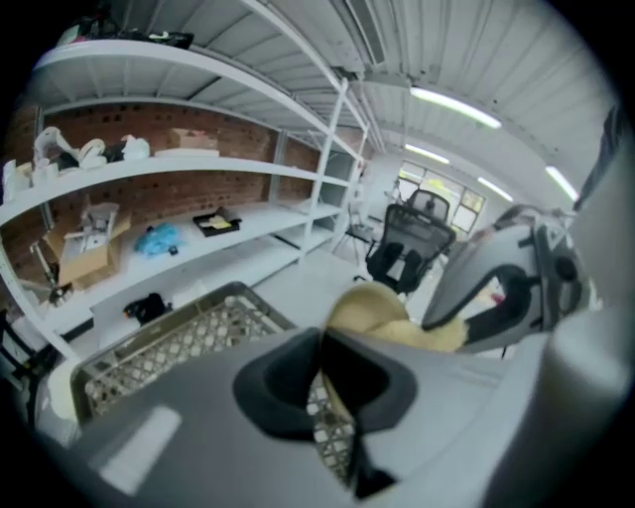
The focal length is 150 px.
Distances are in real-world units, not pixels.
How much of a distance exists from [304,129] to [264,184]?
2.312ft

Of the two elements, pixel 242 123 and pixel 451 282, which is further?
pixel 242 123

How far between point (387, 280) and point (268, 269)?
98.6 cm

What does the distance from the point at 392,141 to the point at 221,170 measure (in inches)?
192.17

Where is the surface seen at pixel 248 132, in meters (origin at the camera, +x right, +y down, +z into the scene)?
(-0.632, -1.083, 1.051)

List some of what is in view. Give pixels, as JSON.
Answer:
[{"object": "bowl", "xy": [370, 311]}]

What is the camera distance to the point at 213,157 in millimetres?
496

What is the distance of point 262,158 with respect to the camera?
4.360ft

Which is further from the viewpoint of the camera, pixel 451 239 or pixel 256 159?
pixel 256 159

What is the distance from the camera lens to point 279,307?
3.755ft

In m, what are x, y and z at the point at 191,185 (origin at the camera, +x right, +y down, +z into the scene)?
(-0.974, -0.521, 0.882)

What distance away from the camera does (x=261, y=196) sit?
1558 millimetres

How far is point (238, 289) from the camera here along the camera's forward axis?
1.469 ft

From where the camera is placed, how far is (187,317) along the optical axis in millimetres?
301

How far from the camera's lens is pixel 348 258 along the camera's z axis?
7.061 feet

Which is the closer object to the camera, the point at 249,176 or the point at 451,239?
the point at 451,239

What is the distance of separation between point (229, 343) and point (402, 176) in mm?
5849

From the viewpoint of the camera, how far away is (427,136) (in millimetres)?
2390
